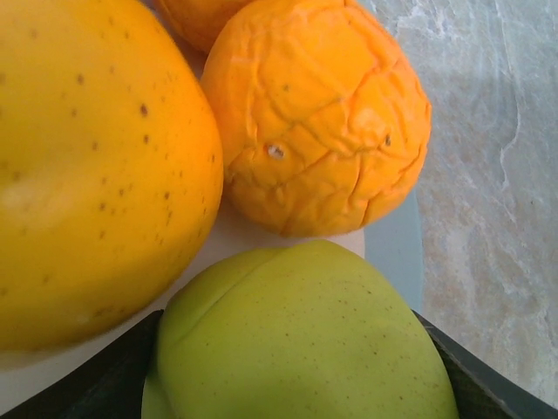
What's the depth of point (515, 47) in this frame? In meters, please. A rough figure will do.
About 0.24 m.

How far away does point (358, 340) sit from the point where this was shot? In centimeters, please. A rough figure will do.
About 6 cm.

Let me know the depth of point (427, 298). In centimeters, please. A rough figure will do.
About 15 cm.

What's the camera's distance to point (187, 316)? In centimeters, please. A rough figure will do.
About 7 cm.

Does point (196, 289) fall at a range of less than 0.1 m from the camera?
Yes.

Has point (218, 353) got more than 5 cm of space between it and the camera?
Yes.

